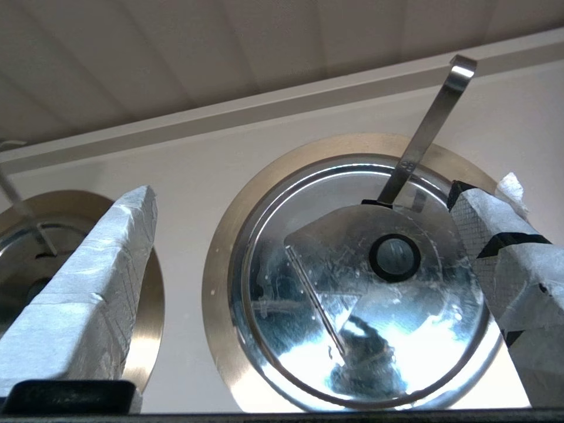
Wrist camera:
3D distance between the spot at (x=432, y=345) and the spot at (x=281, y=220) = 17cm
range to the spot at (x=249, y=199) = 39cm
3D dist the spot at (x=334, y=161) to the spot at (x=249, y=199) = 9cm
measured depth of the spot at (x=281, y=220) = 38cm
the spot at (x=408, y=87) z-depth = 39cm
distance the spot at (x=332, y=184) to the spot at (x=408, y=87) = 13cm
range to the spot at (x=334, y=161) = 38cm
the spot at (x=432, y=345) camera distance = 30cm
